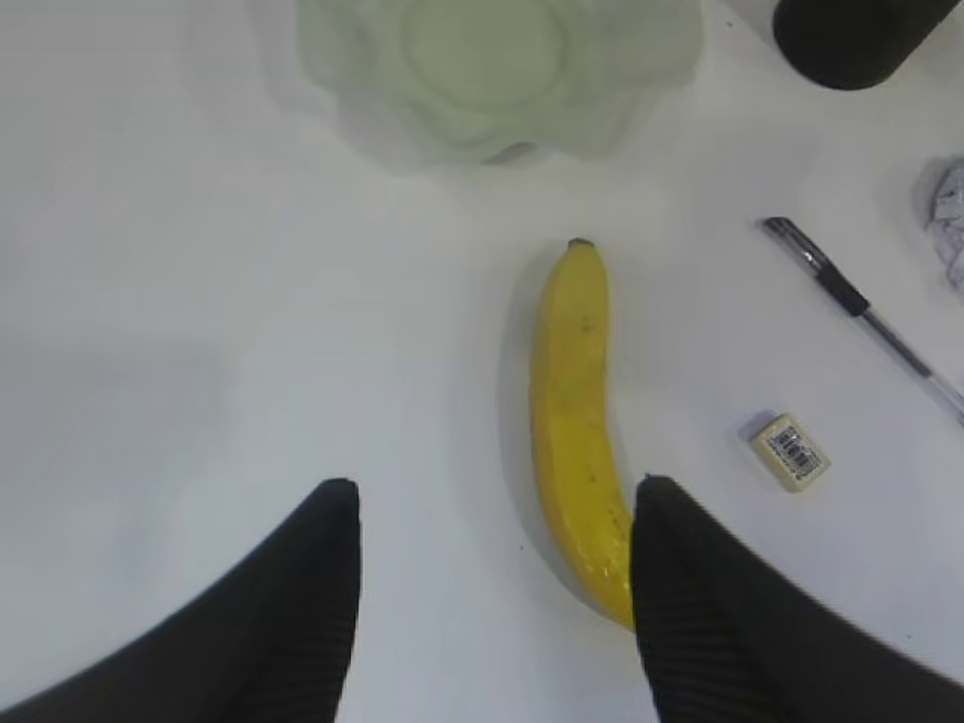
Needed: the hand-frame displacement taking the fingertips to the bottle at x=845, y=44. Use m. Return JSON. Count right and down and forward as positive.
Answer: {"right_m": 0.192, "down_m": -0.075, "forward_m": 0.335}
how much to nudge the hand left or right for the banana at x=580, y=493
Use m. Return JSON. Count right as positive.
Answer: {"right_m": 0.038}
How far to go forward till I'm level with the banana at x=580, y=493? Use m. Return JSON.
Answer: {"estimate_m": 0.171}
